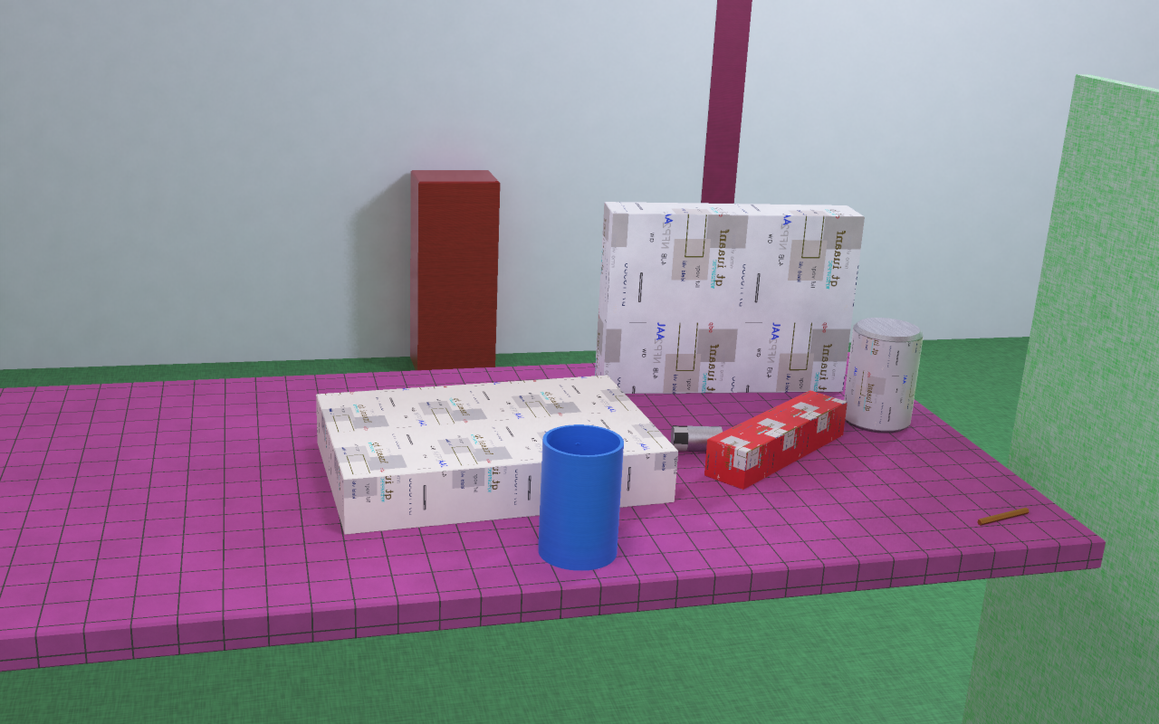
More than 0.9 metres between the camera and the box @ (473,450)?
[a] No
[b] Yes
b
Checking: how far is the spot at pixel (396,637) from my camera right now?
[a] 1.04 metres
[b] 2.30 metres
[c] 1.54 metres
b
What's the range from the camera to the can @ (882,375)?
[a] 1.35 metres
[b] 2.63 metres
a
How far back from the lens is the spot at pixel (859,306)?
[a] 4.01 metres
[b] 2.06 metres
a
In the actual world, the can @ (882,375) is how far from the battery @ (693,437)?
[a] 0.22 metres
[b] 1.30 metres
[c] 0.72 metres
[d] 0.40 metres
a
So how far away from us is the spot at pixel (1150,471) in this picture?
[a] 2.53 metres
[b] 1.48 metres
[c] 4.32 metres
b
